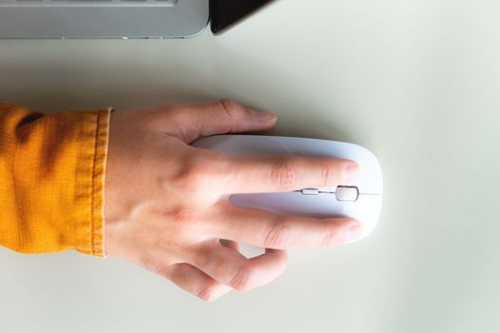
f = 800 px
Taking its longest dimension, the white wireless mouse seen at <309, 198> measures about 10.5 centimeters.
From where the picture was taken, the white wireless mouse seen at <309, 198> is about 43.0 centimeters away.
